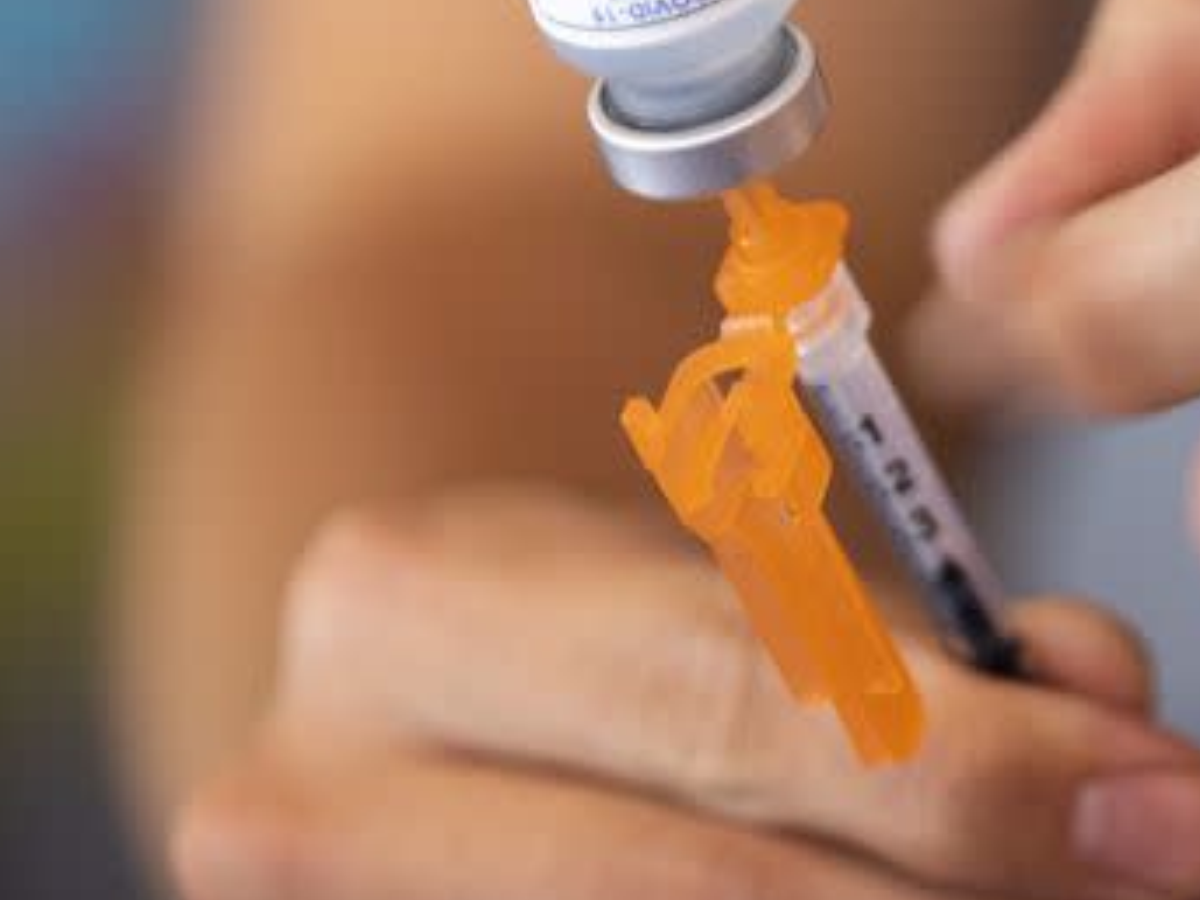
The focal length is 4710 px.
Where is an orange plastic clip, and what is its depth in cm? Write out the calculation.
Location: (778, 478)
Edge pixels: (729, 197), (862, 758)
Span in pixels = √((862 − 729)² + (758 − 197)²) = 577 px
True span ≈ 4.7 cm
Distance from the camera = focal length × true span / span in pixels = 4710 × 4.7 / 577 = 38.4 cm
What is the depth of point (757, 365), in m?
0.381
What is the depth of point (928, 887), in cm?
42.4
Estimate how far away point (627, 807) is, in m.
0.432
